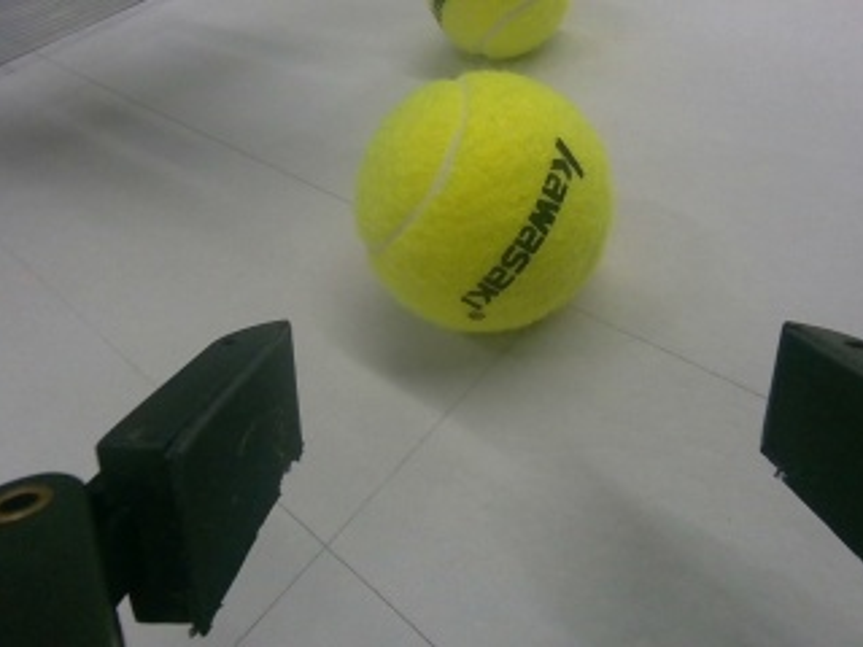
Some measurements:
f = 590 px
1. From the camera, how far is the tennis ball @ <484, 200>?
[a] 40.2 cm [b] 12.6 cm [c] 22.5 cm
[b]
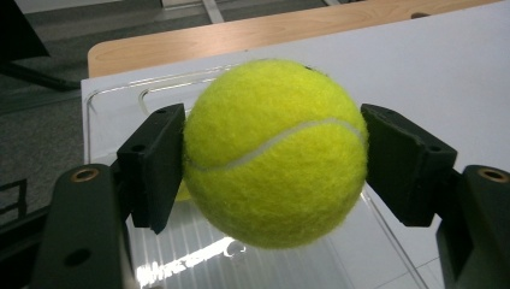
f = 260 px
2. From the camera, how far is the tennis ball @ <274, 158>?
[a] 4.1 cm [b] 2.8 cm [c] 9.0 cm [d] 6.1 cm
[d]
